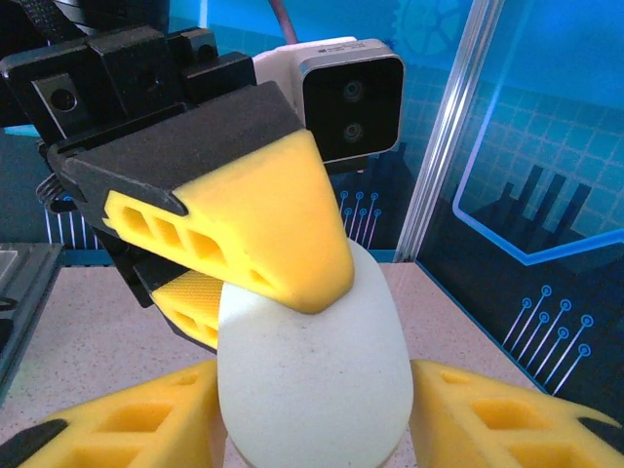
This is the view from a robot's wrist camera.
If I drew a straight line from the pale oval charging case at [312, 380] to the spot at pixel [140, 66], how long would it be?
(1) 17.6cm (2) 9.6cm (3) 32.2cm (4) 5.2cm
2
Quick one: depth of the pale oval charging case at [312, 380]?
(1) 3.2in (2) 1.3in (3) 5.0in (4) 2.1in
1
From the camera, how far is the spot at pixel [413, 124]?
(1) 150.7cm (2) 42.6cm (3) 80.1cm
3
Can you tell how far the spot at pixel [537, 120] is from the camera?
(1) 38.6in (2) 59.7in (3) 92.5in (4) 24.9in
4
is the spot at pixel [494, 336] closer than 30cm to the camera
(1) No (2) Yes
1
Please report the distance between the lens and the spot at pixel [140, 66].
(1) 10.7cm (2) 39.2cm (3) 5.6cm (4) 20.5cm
1
